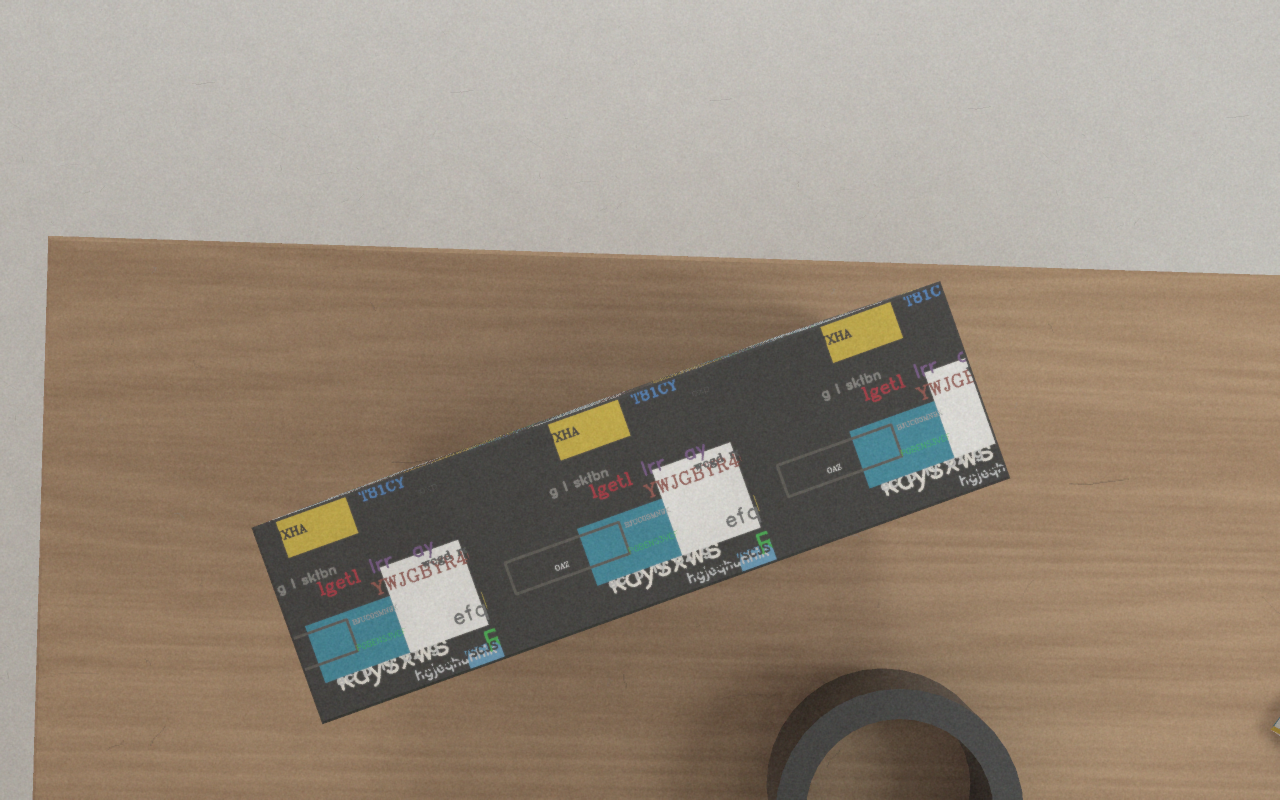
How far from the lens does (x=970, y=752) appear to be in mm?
687

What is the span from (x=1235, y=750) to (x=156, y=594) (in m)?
0.471

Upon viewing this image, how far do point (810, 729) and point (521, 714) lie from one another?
129 millimetres

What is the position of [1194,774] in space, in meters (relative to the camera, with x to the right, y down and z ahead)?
(0.240, 0.162, 0.722)

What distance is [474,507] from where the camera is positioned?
44.9 centimetres

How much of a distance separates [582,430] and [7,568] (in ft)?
3.716

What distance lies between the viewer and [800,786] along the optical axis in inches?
26.53

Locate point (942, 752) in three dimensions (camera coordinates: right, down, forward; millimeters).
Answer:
(131, 153, 722)

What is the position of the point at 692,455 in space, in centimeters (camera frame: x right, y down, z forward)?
(1.4, 1.5, 44.9)

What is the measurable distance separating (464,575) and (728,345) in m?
0.293

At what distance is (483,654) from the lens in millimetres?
449

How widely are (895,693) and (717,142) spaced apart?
2.742 feet

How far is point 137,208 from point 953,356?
3.692ft

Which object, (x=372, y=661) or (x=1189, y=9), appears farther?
(x=1189, y=9)

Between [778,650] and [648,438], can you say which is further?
[778,650]

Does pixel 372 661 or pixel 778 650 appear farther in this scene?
pixel 778 650

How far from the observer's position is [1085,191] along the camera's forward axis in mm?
1437

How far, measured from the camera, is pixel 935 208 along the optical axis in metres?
1.437

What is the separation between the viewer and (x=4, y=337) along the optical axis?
1438 millimetres

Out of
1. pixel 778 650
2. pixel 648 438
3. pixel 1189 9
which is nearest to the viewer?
pixel 648 438

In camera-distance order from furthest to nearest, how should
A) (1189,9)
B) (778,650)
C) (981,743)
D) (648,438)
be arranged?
(1189,9)
(778,650)
(981,743)
(648,438)

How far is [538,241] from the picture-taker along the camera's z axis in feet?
4.714

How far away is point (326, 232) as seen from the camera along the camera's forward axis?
143.7 cm
